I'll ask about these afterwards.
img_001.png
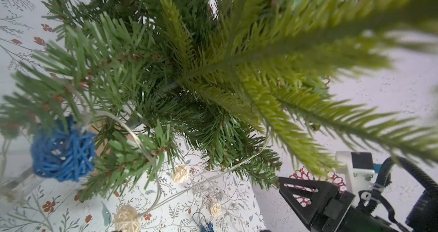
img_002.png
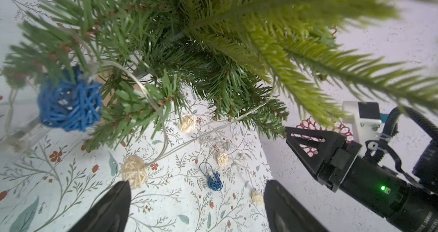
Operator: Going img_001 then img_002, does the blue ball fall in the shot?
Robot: no
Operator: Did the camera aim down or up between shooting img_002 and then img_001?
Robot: up
